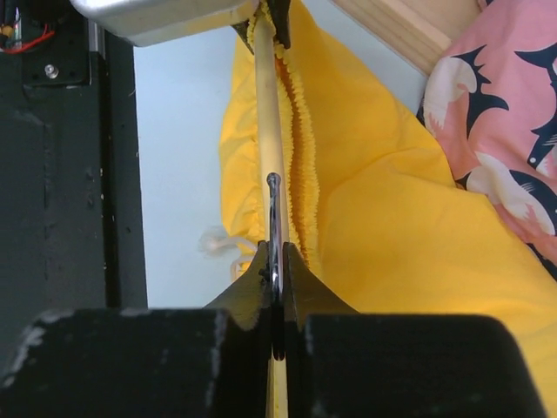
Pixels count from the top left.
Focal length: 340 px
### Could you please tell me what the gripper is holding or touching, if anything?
The gripper appears to be touching or holding the gathered edge of the yellow fabric.

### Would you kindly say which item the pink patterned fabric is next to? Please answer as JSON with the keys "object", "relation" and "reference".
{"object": "pink patterned fabric", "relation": "next to", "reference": "yellow fabric"}

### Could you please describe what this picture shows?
A close-up view past a dark gripper shows yellow fabric with a gathered edge and a pale cord on a light surface, with pink patterned fabric and a piece of light wood nearby.

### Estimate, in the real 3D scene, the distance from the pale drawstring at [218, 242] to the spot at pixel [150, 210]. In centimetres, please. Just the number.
8.5

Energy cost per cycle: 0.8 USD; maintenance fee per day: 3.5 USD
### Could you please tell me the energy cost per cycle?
The energy cost per cycle is 0.8 USD.

